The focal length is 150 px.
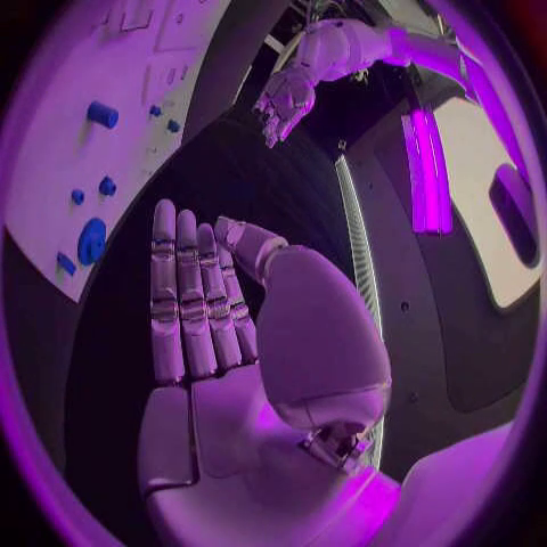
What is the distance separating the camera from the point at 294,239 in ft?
3.080

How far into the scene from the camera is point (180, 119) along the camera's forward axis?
251mm

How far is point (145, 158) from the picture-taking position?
0.201m

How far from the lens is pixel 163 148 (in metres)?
0.250

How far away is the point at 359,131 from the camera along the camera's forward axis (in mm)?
1889
